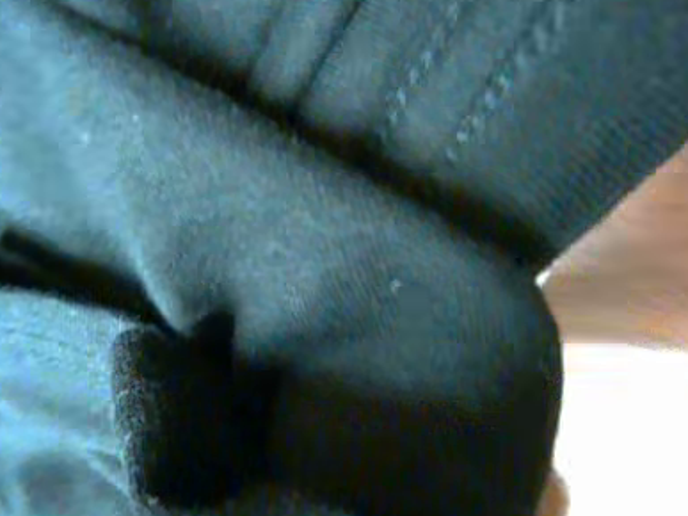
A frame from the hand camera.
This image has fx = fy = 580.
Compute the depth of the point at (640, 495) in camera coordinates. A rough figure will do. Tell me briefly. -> Roughly 98 millimetres from the viewpoint.
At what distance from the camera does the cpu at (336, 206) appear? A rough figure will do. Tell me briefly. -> I don't see any cpu in this image.
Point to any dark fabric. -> (249, 266)
